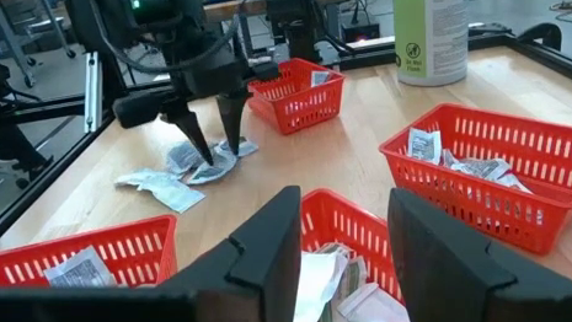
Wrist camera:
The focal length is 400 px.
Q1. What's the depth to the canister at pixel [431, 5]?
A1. 52.8 cm from the camera.

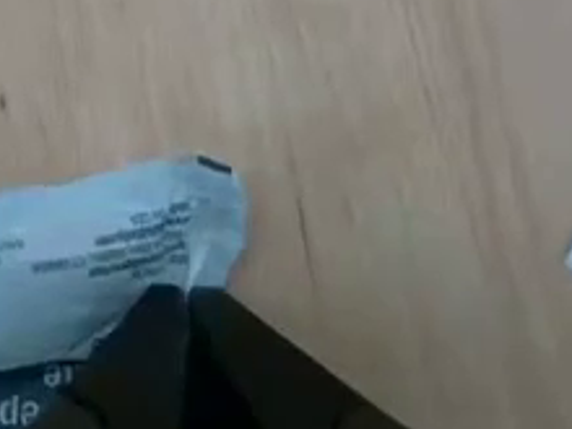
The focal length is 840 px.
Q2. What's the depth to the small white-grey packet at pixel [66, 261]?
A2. 11.1 cm from the camera.

